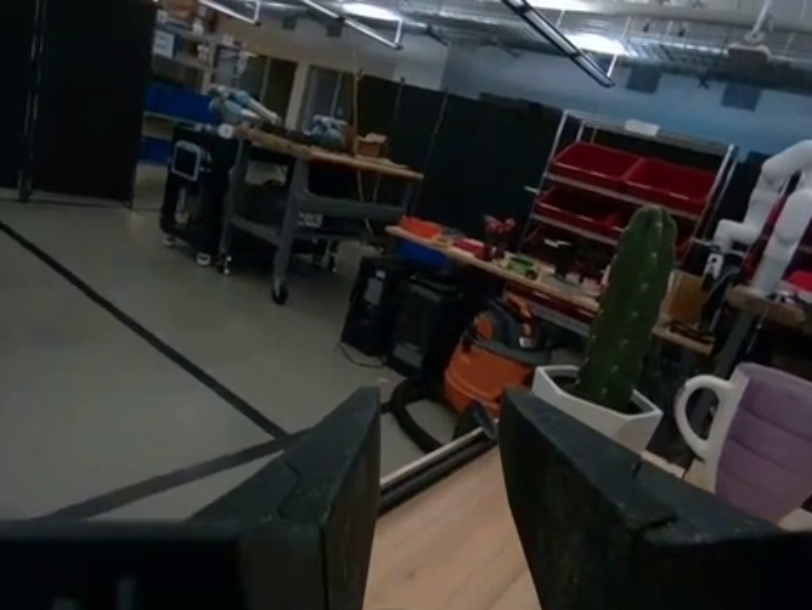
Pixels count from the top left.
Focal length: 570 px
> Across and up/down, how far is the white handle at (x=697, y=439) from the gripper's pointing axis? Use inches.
9.3 inches to the right / 7.7 inches down.
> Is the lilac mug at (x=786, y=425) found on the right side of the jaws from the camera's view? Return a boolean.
True
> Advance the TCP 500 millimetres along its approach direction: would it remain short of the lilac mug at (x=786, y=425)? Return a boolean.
False
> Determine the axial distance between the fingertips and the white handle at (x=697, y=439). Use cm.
30.5 centimetres.
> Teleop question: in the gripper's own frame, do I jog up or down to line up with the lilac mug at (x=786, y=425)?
Down.
